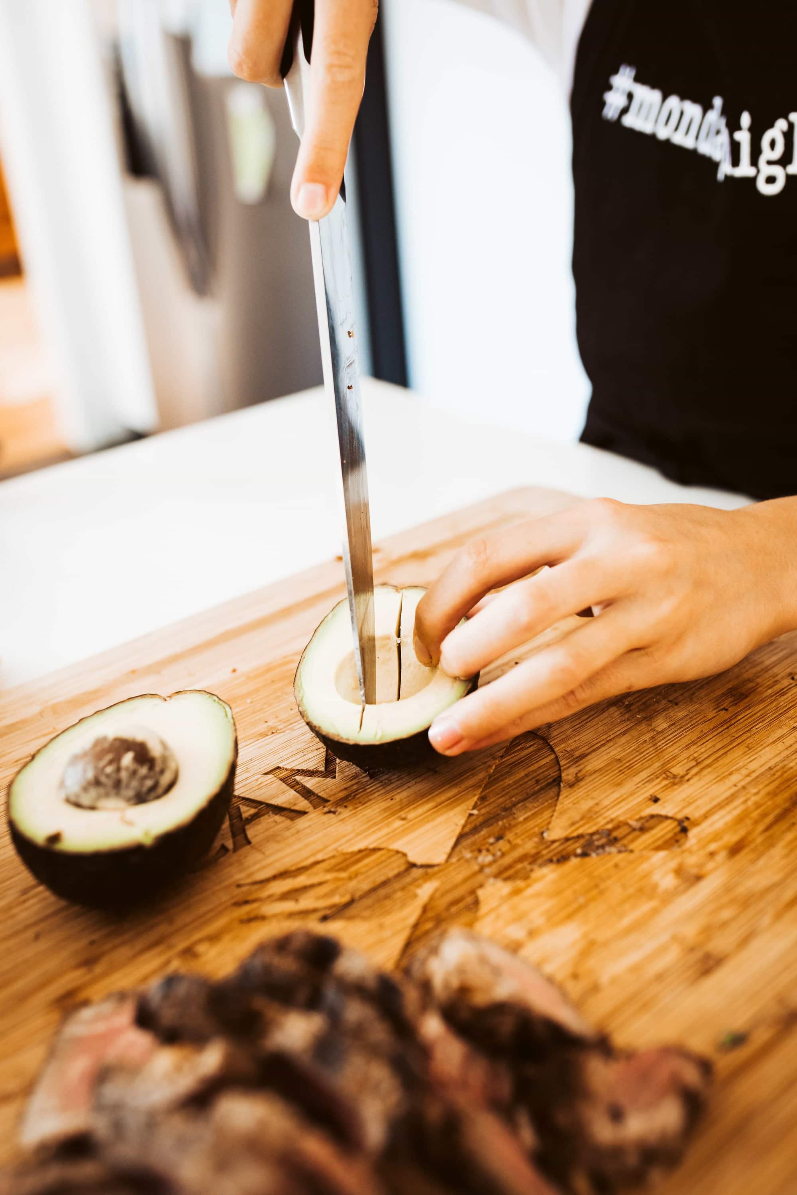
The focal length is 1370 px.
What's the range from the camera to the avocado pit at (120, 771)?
approx. 44.3 cm

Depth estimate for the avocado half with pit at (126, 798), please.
approx. 44.4 cm

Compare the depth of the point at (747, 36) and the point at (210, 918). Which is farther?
the point at (747, 36)

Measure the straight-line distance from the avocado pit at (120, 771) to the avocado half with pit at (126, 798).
approx. 0.9 cm

